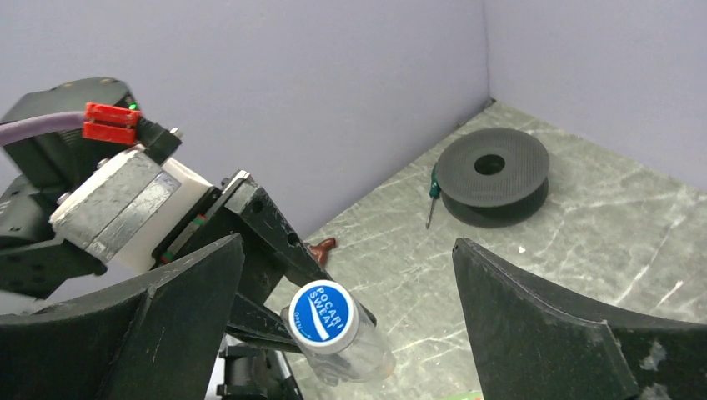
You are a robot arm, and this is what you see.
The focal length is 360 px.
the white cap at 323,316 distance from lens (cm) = 16.1
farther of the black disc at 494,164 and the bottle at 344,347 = black disc
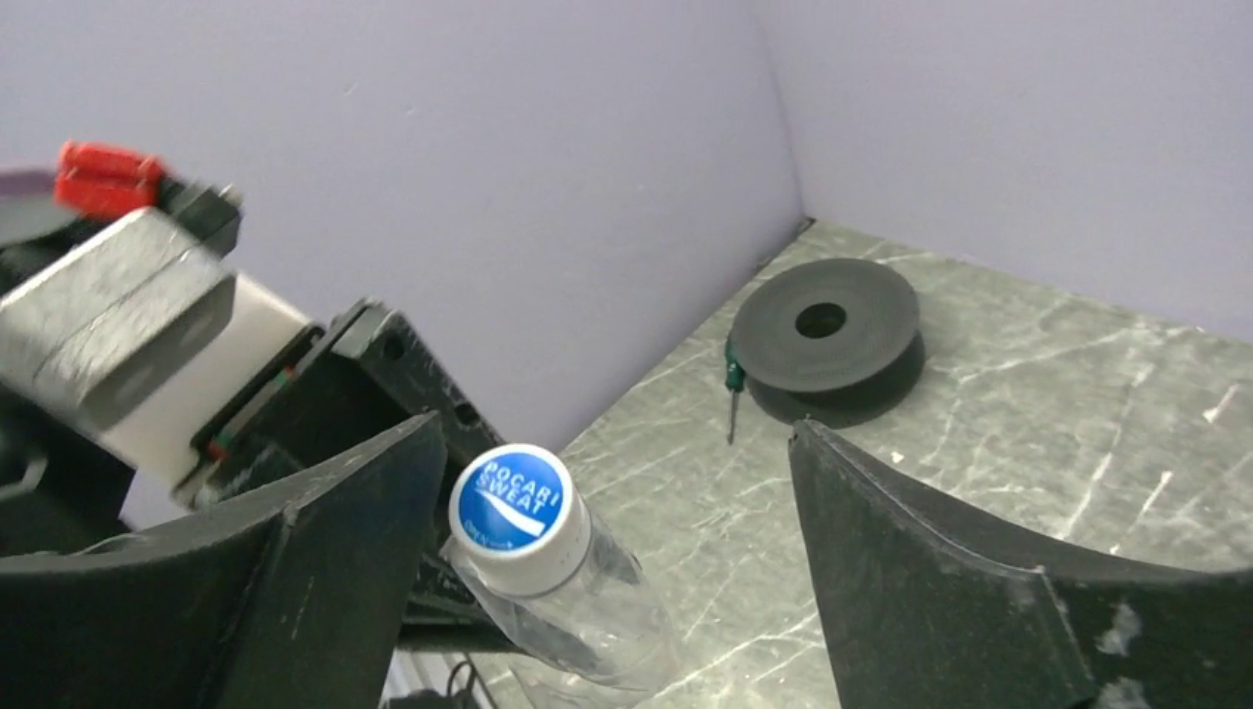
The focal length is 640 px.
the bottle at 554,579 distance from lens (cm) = 15.1
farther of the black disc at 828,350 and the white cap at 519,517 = black disc
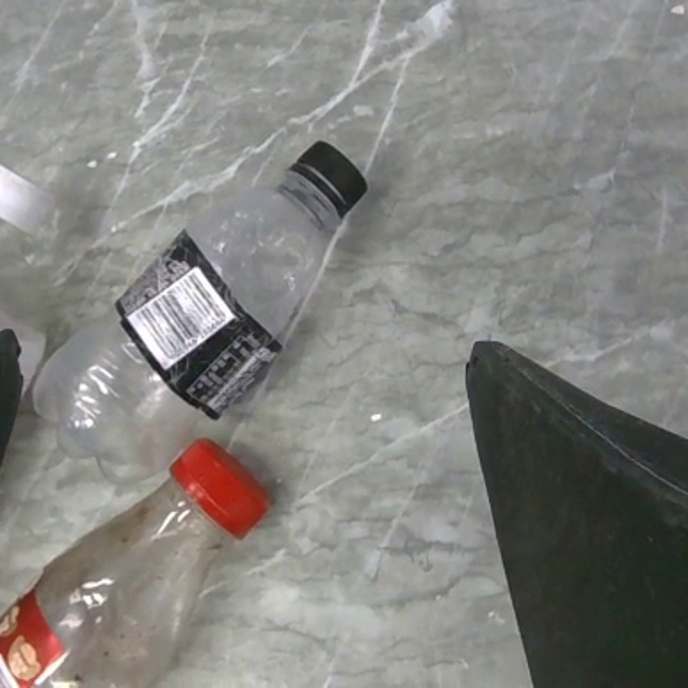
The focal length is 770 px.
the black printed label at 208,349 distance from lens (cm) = 29.0
